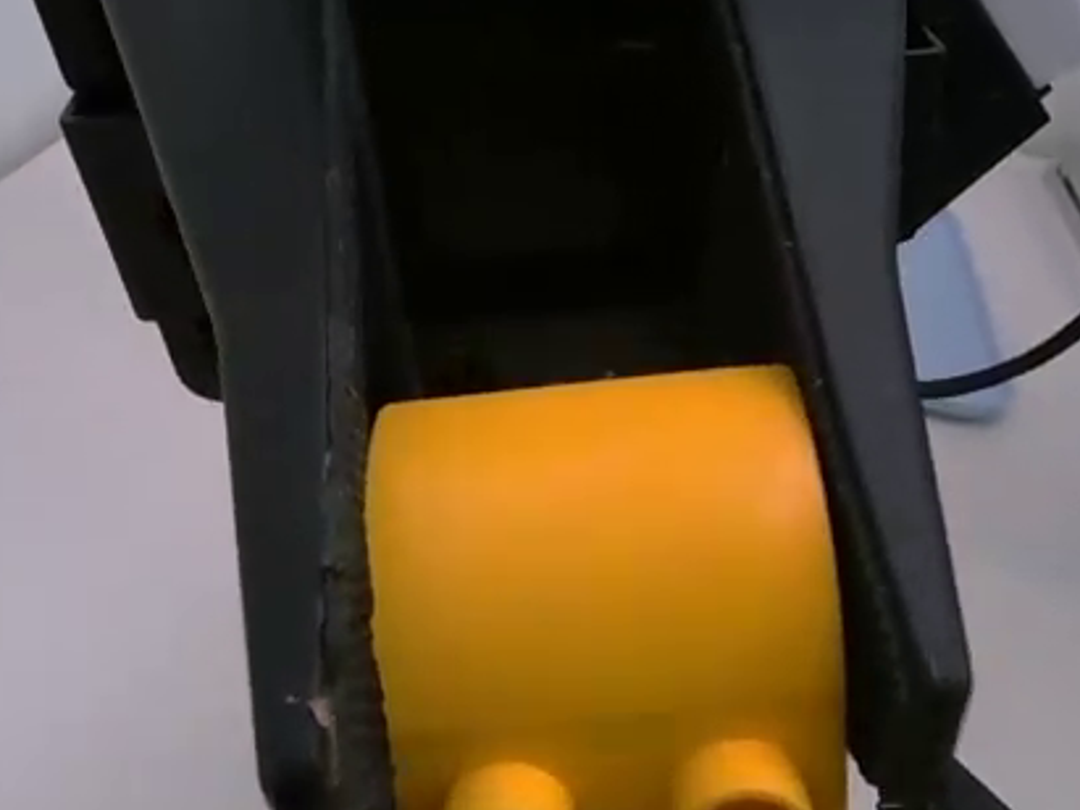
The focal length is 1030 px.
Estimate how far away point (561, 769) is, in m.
0.065
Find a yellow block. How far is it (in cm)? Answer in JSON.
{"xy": [613, 640], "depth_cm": 6.5}
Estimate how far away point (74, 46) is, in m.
0.108
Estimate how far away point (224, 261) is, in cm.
7.3
